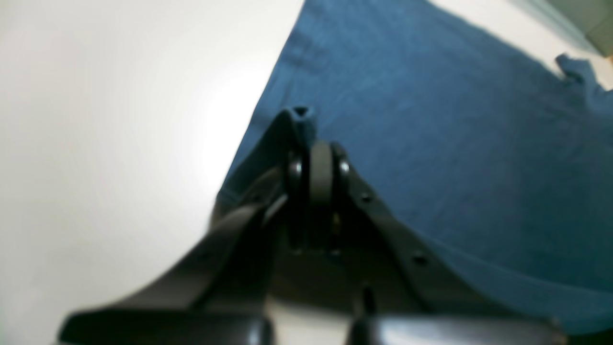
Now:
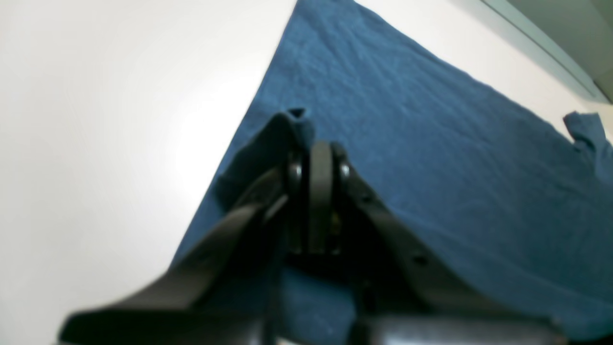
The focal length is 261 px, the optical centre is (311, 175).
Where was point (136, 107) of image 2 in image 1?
[202, 37]
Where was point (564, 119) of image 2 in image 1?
[556, 59]
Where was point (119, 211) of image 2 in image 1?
[201, 99]
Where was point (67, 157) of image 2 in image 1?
[163, 66]
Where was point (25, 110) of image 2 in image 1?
[130, 37]
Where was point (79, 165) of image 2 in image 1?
[171, 71]
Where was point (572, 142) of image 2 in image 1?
[563, 78]
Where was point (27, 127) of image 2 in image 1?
[134, 47]
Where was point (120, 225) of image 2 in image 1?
[203, 108]
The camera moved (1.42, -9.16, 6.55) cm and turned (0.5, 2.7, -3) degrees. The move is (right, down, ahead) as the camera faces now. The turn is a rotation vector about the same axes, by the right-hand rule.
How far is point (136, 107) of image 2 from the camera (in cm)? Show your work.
Match in image 1: (202, 37)
Lens distortion: small
With the camera's turn undone = (202, 37) rotated by (-0.5, -2.7, 3) degrees = (195, 31)
Shift in y = 31 − 107 = -76 px
Pixels from centre = 31 − 175 = -144 px
Depth = (focal length × move down − pixels from centre × move ahead) ÷ shift = (261 × (-9.16) − (-144) × 6.55) ÷ (-76) = (-2390.76 − (-943.2)) ÷ (-76) = -1447.56 ÷ (-76) = 19.0 cm
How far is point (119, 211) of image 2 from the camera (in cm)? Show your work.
Match in image 1: (201, 99)
Lens distortion: small
With the camera's turn undone = (201, 99) rotated by (-0.5, -2.7, 3) degrees = (191, 94)
Shift in y = 94 − 211 = -117 px
Pixels from centre = 94 − 175 = -81 px
Depth = (focal length × move down − pixels from centre × move ahead) ÷ shift = (261 × (-9.16) − (-81) × 6.55) ÷ (-117) = (-2390.76 − (-530.55)) ÷ (-117) = -1860.21 ÷ (-117) = 15.9 cm
